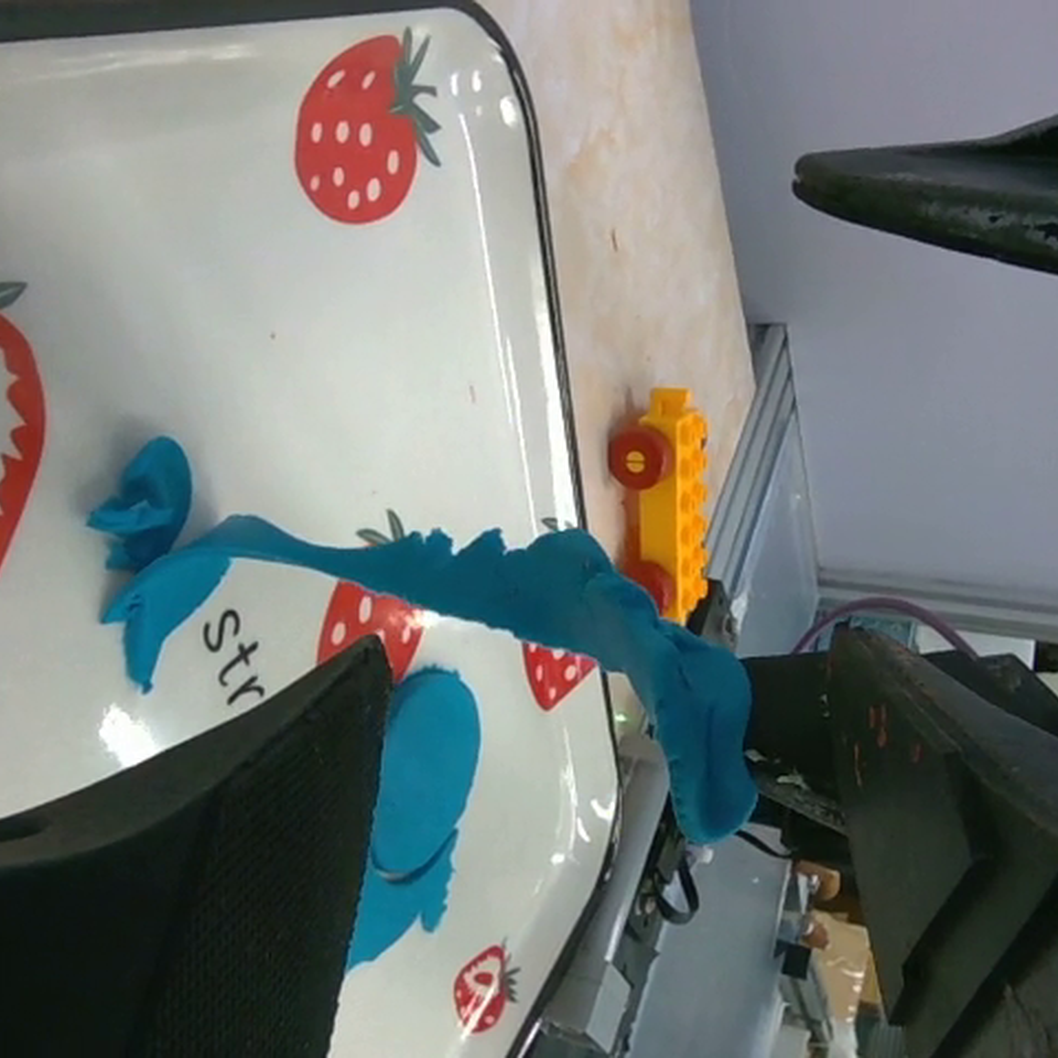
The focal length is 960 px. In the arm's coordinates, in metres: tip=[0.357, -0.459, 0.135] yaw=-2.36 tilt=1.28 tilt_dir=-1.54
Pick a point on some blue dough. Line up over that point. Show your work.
Blue dough: at (545, 589)
Where the gripper would land: (550, 645)
Offset right in the picture ≈ -0.001 m
Offset up in the picture ≈ 0.009 m
Picture right, in the arm's axes = (cos(yaw), sin(yaw)) = (cos(-2.36), sin(-2.36)) = (-0.710, -0.704)
Picture up, in the arm's axes = (-sin(yaw), cos(yaw)) = (0.704, -0.710)
Move = offset right × picture right + offset up × picture up = -0.001 × (-0.710, -0.704) + 0.009 × (0.704, -0.710) = (0.007, -0.006) m
Target = tip + move = (0.357, -0.459) + (0.007, -0.006) = (0.364, -0.465) m
Length of the move = √(0.007² + (-0.006)²) = 0.009 m
Lined up already (within 0.02 m)? 0.009 < 0.02, so yes
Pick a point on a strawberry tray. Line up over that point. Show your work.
Strawberry tray: at (71, 230)
Where the gripper would land: (550, 645)
Offset right in the picture ≈ -0.012 m
Offset up in the picture ≈ 0.071 m
Picture right, in the arm's axes = (cos(yaw), sin(yaw)) = (cos(-2.36), sin(-2.36)) = (-0.710, -0.704)
Picture up, in the arm's axes = (-sin(yaw), cos(yaw)) = (0.704, -0.710)
Move = offset right × picture right + offset up × picture up = -0.012 × (-0.710, -0.704) + 0.071 × (0.704, -0.710) = (0.059, -0.042) m
Target = tip + move = (0.357, -0.459) + (0.059, -0.042) = (0.416, -0.501) m
Length of the move = √(0.059² + (-0.042)²) = 0.072 m
Lined up already (within 0.02 m)? 0.072 ≥ 0.02, so no
